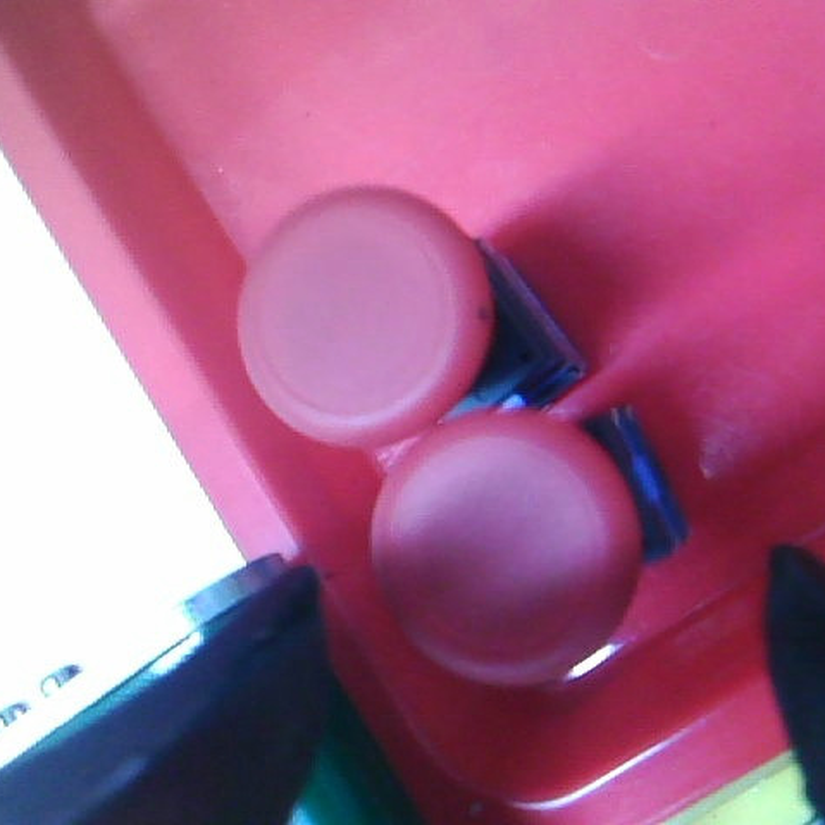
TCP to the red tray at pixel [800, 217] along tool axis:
0.085 meters
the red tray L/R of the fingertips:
right
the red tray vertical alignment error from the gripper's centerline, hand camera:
up: 0.042 meters
